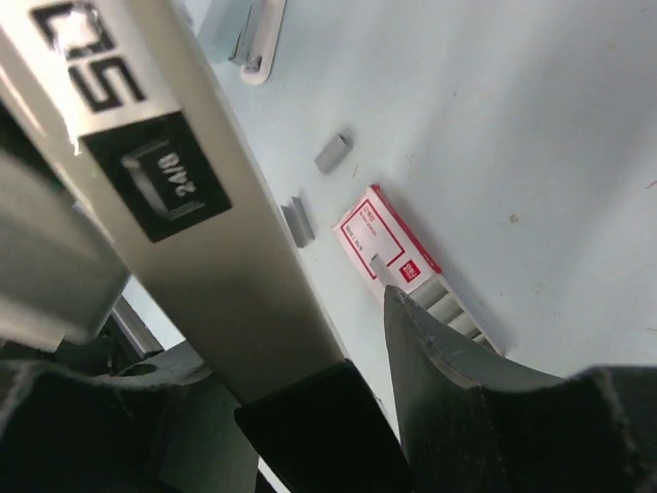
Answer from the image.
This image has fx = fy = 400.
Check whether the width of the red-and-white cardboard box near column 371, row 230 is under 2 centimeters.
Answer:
Nope
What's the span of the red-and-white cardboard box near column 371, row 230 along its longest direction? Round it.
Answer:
Approx. 7 centimeters
